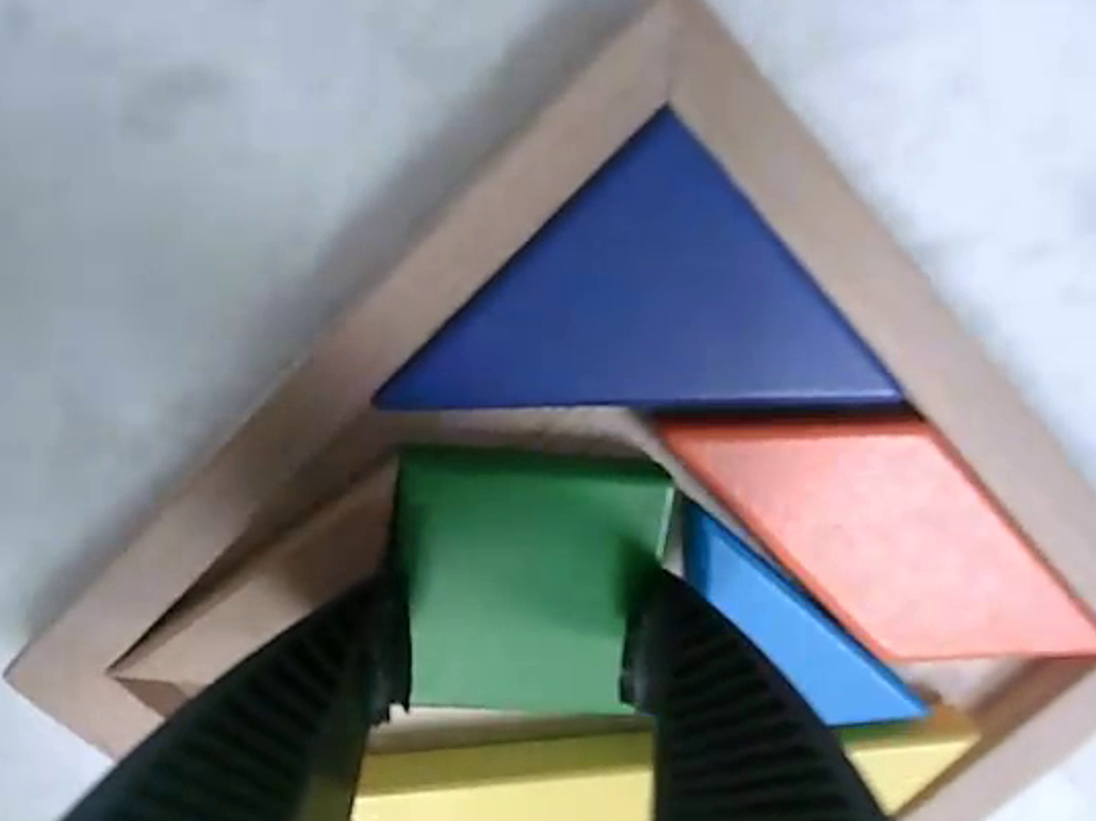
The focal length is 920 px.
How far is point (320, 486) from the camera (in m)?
0.141
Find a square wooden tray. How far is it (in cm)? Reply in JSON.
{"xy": [406, 328], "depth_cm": 12.2}
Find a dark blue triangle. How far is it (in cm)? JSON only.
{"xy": [650, 310], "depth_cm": 12.2}
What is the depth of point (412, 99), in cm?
11.8
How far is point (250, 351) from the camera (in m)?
0.132
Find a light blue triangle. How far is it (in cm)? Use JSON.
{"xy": [793, 635], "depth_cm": 14.9}
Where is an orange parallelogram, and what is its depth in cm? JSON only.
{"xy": [875, 535], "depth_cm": 14.0}
